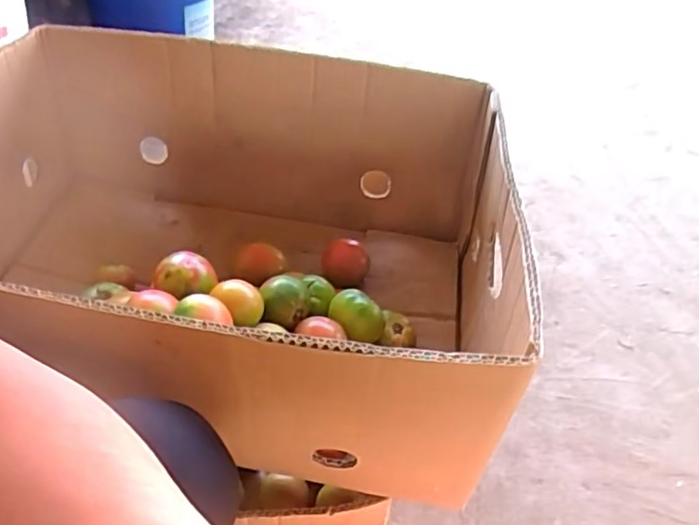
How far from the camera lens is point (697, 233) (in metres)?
1.229

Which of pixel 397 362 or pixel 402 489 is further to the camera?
pixel 402 489

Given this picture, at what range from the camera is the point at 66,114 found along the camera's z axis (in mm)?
676

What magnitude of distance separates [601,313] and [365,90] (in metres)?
0.634

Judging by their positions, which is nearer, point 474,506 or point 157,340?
point 157,340

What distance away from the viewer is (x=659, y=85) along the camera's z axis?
151.4 centimetres

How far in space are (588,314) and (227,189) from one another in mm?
644

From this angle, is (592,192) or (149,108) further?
(592,192)

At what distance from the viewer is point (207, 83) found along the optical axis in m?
0.640

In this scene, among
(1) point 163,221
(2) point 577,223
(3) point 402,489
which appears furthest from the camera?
(2) point 577,223

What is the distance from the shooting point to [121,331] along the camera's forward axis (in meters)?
0.349

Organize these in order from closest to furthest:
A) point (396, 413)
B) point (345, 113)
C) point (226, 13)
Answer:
point (396, 413) < point (345, 113) < point (226, 13)

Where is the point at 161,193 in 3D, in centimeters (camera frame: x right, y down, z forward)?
(-23.7, -8.7, 72.9)

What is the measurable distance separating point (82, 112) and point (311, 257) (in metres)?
0.321

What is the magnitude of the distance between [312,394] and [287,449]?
0.086 metres

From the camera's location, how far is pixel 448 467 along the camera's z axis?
43.7 cm

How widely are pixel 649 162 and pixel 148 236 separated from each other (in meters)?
1.192

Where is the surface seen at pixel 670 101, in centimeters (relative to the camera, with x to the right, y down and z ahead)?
(79.1, -39.9, 153.1)

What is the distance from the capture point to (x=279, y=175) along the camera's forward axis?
0.700 metres

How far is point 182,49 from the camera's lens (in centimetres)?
61.2

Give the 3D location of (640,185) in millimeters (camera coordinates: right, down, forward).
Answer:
(622, -165, 1325)

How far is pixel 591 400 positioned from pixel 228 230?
565 millimetres

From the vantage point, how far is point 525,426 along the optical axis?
82.5 cm
